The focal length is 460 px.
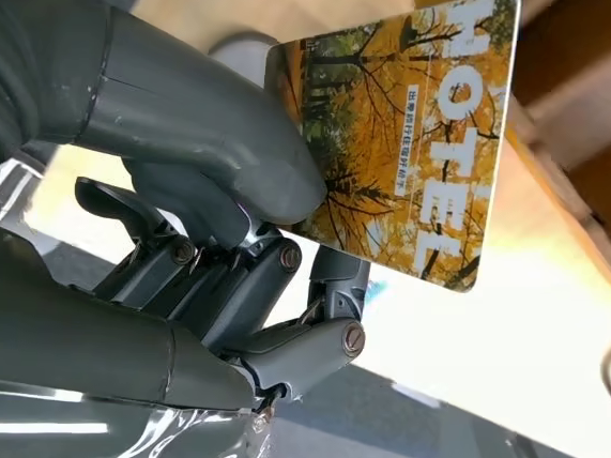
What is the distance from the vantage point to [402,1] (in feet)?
0.57

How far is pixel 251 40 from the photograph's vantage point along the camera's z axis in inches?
7.06

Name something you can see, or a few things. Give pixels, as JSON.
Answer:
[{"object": "key", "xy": [402, 133]}]

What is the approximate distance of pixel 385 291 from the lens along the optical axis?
249 millimetres

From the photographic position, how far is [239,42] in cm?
17.9
